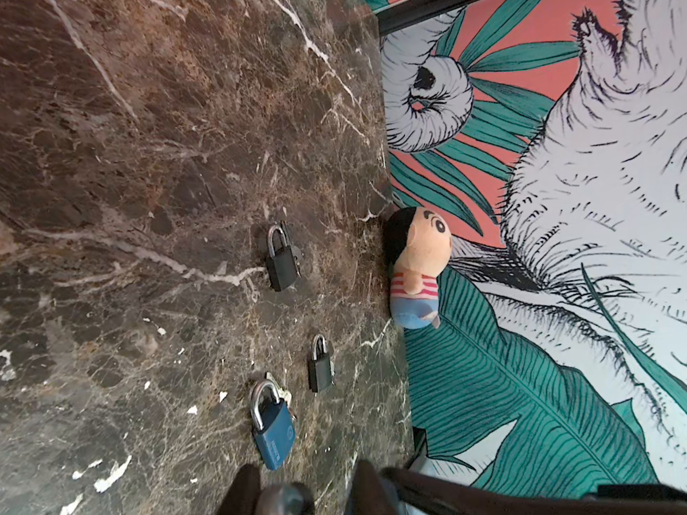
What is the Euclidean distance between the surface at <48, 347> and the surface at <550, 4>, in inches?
30.9
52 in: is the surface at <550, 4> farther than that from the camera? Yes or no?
No.
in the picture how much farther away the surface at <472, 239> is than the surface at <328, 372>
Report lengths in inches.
12.6
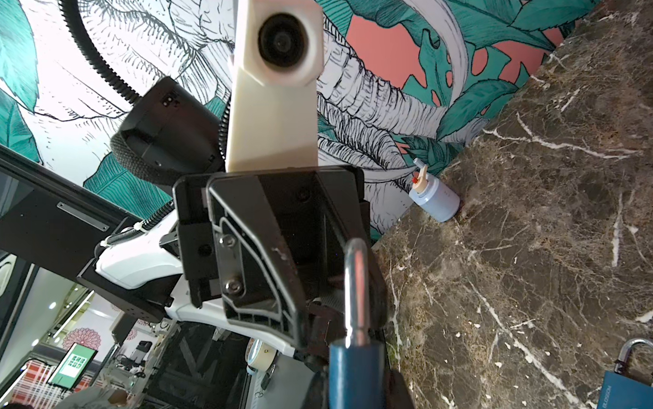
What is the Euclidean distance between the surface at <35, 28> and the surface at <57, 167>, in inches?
9.9
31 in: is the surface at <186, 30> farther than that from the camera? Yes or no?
No.
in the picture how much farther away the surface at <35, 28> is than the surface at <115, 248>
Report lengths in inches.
7.0
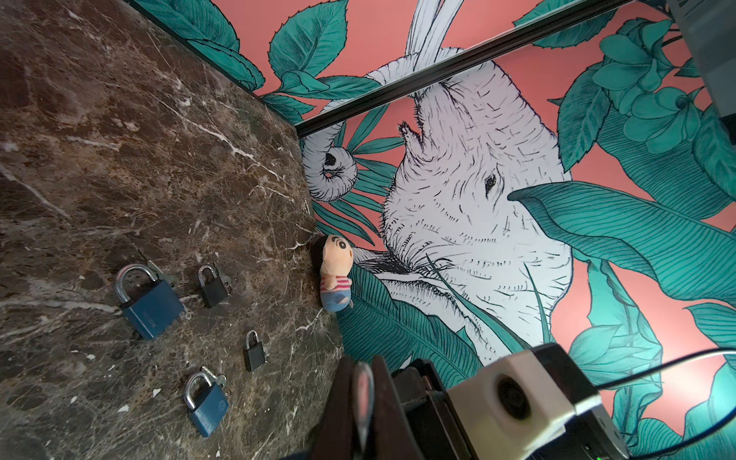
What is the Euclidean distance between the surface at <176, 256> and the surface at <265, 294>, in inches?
6.7
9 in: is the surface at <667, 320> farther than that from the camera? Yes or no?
Yes.
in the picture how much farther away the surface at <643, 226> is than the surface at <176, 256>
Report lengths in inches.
10.1
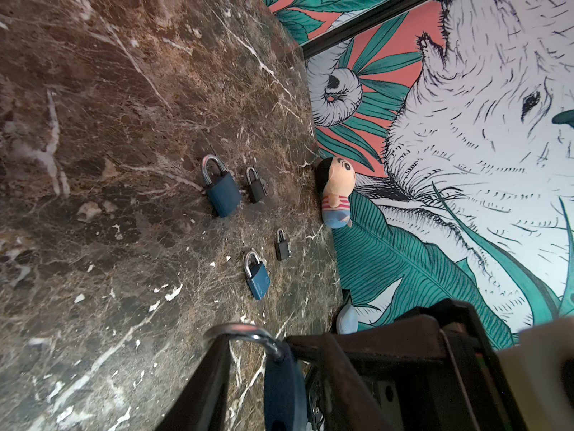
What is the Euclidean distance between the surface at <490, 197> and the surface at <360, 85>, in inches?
17.0
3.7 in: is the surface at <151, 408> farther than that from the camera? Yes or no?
Yes.
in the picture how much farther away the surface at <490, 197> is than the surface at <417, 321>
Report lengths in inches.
19.5
